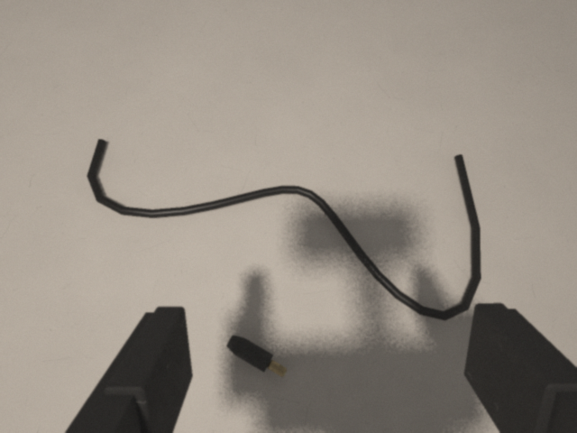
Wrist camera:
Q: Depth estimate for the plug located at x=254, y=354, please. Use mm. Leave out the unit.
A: 212
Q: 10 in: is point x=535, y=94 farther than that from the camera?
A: yes
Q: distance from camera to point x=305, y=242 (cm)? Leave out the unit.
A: 25.1
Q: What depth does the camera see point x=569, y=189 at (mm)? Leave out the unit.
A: 285
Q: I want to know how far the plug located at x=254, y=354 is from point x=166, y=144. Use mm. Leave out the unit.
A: 160
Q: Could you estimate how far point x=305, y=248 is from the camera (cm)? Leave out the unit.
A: 25.0
